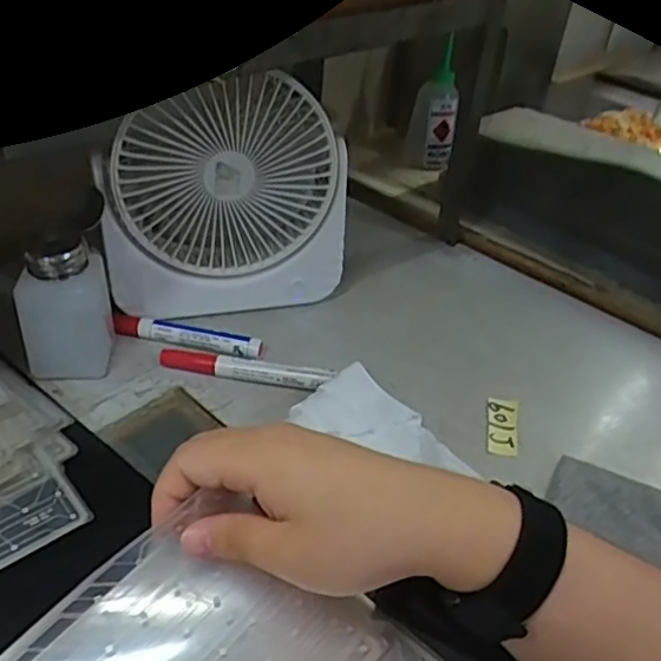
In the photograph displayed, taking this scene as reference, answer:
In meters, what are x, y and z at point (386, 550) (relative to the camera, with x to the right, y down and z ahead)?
(0.023, 0.090, 0.276)

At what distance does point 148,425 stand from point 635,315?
1.478 feet

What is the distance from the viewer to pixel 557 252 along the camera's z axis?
27.77 inches

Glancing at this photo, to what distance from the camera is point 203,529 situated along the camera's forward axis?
1.025ft

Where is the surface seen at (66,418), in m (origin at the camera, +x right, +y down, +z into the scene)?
(-0.173, 0.058, 0.441)

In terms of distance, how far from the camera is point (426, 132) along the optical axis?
0.841 metres

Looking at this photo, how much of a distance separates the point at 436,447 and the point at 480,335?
0.149 meters

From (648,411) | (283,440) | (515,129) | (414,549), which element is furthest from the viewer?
(515,129)

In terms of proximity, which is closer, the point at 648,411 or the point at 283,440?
the point at 283,440

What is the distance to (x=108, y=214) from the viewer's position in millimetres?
500

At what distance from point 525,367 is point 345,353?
0.475ft

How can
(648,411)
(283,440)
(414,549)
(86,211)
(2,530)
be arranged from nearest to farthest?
(414,549) → (283,440) → (2,530) → (86,211) → (648,411)

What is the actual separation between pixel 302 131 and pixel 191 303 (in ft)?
0.552

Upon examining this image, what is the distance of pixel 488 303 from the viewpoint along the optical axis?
0.600 m

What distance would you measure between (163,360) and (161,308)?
5.9 cm

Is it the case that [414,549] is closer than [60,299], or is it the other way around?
[414,549]

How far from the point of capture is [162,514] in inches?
12.35

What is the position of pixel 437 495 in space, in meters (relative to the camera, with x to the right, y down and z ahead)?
(0.045, 0.070, 0.286)

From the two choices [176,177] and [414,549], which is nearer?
[414,549]

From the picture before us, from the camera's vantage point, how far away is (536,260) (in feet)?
2.281

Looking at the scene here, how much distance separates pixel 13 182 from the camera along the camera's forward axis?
62.6cm

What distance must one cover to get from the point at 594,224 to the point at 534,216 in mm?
66

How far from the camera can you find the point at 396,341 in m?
0.558
